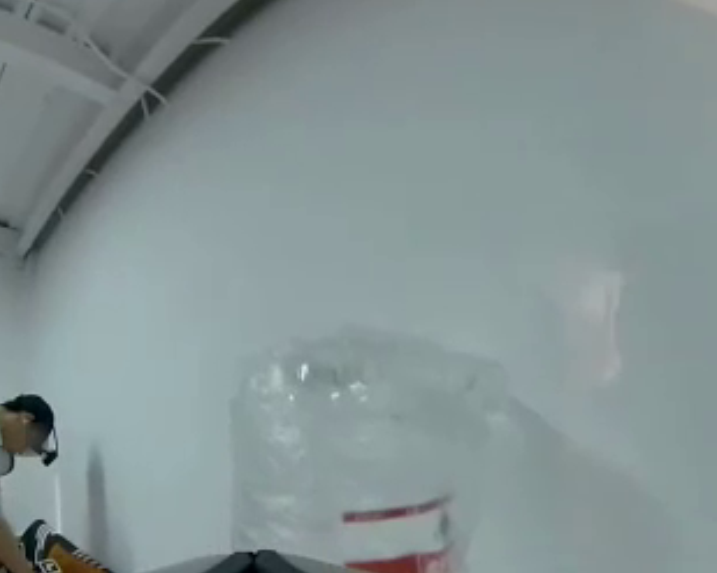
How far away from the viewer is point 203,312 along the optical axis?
876 millimetres

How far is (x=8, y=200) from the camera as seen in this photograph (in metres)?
1.717

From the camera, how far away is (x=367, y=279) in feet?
2.198

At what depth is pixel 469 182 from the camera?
0.635 m

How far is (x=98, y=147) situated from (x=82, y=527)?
6.050 ft

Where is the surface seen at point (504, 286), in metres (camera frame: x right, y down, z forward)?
(0.223, -0.006, 0.554)

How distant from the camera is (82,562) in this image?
72.0cm

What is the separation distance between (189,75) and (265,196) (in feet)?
3.070

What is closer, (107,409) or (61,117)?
(107,409)

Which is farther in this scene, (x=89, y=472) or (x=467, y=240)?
(x=89, y=472)

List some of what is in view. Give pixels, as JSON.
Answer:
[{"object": "bottle", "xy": [370, 455]}]

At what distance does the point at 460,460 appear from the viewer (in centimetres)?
47.0

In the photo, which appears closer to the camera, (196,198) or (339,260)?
(339,260)

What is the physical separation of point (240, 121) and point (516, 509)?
3.804 ft

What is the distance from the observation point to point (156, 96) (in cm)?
136.3

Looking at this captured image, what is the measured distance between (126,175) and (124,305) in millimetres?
681

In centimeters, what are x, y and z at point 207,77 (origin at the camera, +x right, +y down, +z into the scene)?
(-51.8, -83.1, 124.5)

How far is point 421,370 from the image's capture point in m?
0.563
